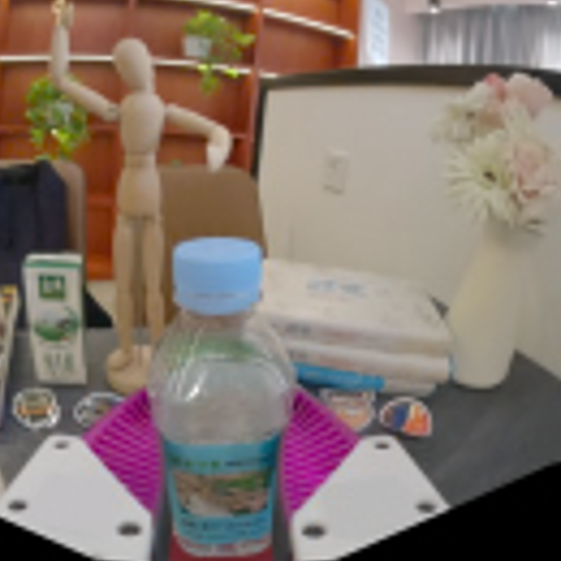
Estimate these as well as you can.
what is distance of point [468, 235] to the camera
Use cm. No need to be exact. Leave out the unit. 61
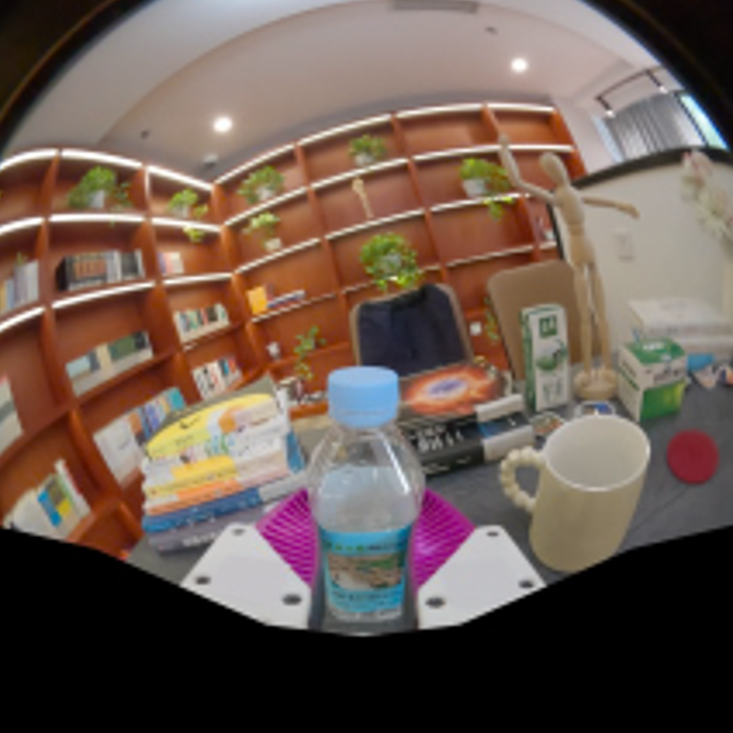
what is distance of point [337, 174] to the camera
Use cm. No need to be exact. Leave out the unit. 191
